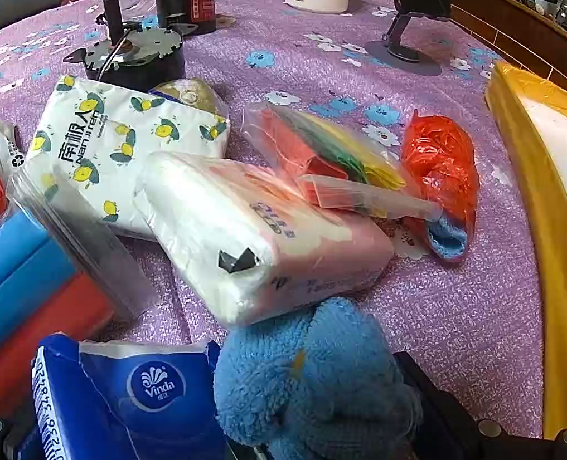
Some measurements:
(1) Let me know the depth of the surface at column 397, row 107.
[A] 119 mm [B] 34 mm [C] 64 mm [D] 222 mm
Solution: D
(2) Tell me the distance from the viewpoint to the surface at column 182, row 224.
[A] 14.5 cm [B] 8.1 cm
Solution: B
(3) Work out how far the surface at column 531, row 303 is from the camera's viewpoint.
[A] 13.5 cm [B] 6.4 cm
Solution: A
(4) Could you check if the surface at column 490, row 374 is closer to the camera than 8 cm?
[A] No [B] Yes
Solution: A
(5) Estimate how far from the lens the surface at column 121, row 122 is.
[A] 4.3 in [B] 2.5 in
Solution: A
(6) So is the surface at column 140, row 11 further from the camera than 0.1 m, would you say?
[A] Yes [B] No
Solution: A
